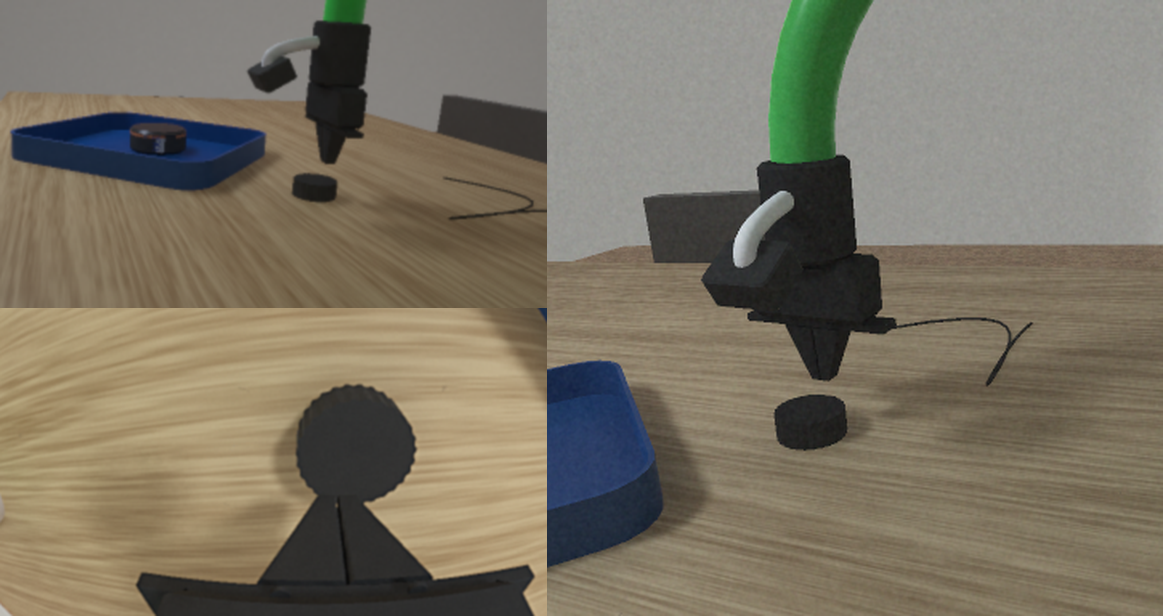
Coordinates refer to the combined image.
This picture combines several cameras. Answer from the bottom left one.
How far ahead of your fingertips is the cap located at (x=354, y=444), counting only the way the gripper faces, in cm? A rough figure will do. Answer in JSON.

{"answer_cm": 2}

